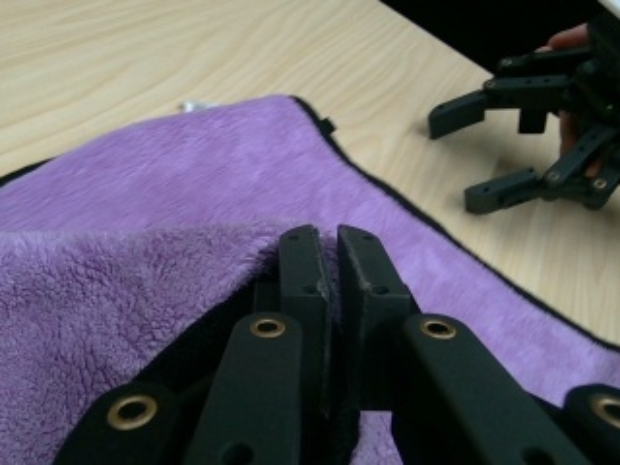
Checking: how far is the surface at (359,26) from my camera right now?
0.39 m
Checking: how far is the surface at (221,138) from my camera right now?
0.22 m
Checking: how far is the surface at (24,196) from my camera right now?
0.16 m
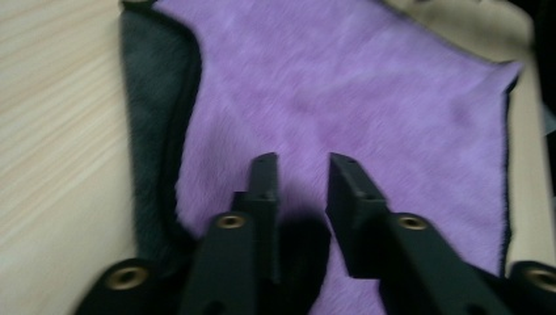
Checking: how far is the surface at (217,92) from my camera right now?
0.18 m
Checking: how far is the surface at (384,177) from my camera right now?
0.18 m
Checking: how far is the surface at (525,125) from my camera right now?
0.25 m
